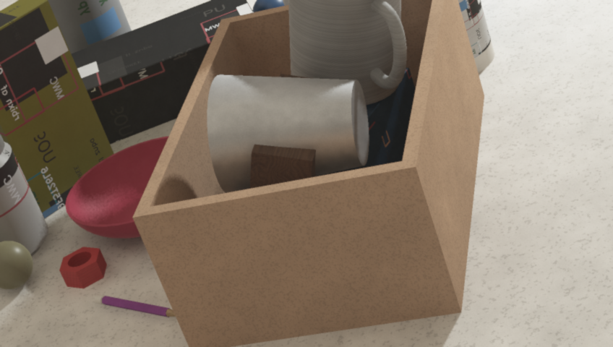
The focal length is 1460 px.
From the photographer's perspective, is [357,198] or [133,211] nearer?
[357,198]

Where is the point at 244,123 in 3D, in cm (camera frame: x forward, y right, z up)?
(102.8, -4.3, 3.5)

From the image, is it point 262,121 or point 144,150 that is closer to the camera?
point 262,121

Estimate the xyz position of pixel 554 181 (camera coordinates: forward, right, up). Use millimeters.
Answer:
(1100, 187, -6)

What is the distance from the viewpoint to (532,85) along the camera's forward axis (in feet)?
4.052

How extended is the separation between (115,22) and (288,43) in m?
0.288

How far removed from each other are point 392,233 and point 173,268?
0.518ft

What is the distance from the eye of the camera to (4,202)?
1213 millimetres

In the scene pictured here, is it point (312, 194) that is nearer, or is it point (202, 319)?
point (312, 194)

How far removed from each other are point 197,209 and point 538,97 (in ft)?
1.192

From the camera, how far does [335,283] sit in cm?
100.0

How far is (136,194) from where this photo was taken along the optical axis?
1.276m

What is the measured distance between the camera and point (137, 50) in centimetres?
139.9

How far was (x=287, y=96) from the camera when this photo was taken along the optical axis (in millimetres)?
1032

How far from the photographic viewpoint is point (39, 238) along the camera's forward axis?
4.087 feet

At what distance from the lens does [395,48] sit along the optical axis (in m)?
1.064

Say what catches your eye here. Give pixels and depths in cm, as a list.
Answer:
- nut (83, 267): 116.9 cm
- pencil (134, 306): 111.9 cm

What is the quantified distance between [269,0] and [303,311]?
0.520 metres
